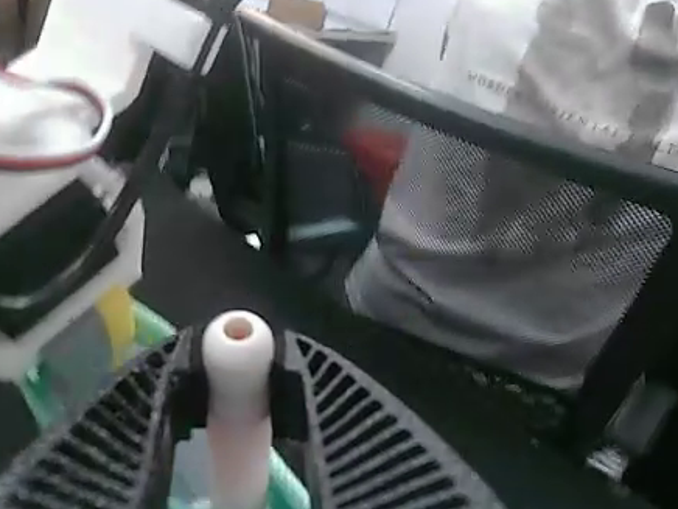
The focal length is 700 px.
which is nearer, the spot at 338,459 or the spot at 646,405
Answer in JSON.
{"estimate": "spot at 338,459"}

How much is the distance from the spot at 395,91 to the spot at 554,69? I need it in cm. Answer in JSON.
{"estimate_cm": 13.4}

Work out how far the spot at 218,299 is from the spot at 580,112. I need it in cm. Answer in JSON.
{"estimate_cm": 33.2}

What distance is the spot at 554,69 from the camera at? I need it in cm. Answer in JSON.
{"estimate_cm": 59.7}

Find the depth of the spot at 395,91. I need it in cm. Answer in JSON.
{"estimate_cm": 57.7}

